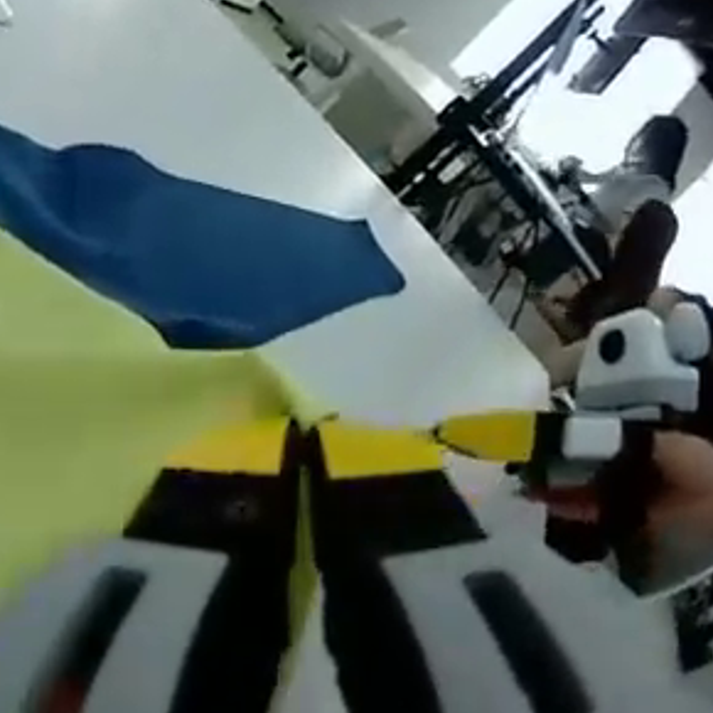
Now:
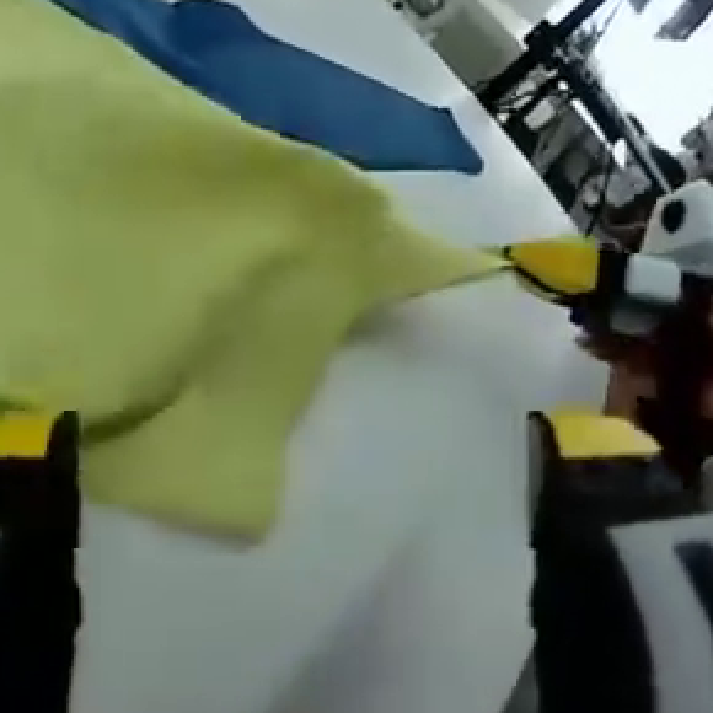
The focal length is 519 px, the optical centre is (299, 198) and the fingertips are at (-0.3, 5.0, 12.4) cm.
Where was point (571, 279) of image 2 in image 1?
[506, 450]
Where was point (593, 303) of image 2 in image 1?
[529, 465]
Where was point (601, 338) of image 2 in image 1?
[537, 488]
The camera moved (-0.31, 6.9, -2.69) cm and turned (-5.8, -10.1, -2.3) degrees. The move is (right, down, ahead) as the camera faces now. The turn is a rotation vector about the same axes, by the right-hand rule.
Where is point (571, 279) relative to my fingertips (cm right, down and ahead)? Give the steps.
In image 1: (506, 450)
Lens distortion: too large to triangulate
Depth by eye: about 24.4 cm
Right of the camera: about 14.3 cm
Down from the camera: about 4.2 cm
Offset = (right, down, depth) - fingertips = (14.3, 4.2, 24.4) - (-0.3, 5.0, 12.4) = (14.6, -0.8, 12.0) cm
Between the fingers? no
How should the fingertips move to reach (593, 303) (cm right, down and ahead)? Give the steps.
In image 1: (529, 465)
Lens distortion: too large to triangulate
Depth by eye: about 24.4 cm
Right of the camera: about 15.9 cm
Down from the camera: about 5.7 cm
Offset = (right, down, depth) - fingertips = (15.9, 5.7, 24.4) - (-0.3, 5.0, 12.4) = (16.2, 0.7, 12.0) cm
Between the fingers? no
